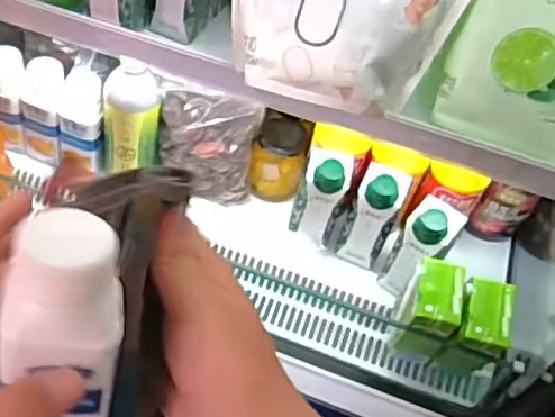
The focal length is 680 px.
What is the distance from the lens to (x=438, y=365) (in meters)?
0.769

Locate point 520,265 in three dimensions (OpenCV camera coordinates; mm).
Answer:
(286, 69, 859)

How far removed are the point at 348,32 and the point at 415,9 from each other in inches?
2.22

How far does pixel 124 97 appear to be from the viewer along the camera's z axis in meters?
0.744

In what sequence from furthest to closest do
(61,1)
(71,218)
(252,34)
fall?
1. (61,1)
2. (252,34)
3. (71,218)

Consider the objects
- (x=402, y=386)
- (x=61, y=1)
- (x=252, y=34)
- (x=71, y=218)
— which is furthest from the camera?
(x=402, y=386)

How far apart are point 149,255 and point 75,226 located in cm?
4.9

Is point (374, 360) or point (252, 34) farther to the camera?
point (374, 360)

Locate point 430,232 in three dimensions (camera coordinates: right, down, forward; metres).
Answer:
(0.154, 0.024, 0.722)

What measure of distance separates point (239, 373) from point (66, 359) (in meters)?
0.081

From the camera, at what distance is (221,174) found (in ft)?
2.686

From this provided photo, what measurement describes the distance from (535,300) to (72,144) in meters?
0.572

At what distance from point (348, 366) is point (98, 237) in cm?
56.8

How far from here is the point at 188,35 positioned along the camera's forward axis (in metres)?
0.665

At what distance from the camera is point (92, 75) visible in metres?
0.783

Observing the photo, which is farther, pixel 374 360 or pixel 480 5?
pixel 374 360

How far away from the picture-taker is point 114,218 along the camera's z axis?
1.042 feet

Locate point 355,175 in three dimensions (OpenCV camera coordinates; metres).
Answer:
(0.085, -0.036, 0.787)

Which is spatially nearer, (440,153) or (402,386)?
(440,153)

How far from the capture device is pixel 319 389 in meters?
0.779

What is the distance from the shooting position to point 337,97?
1.909 feet

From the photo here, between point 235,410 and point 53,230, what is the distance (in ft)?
0.393

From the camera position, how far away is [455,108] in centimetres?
62.1
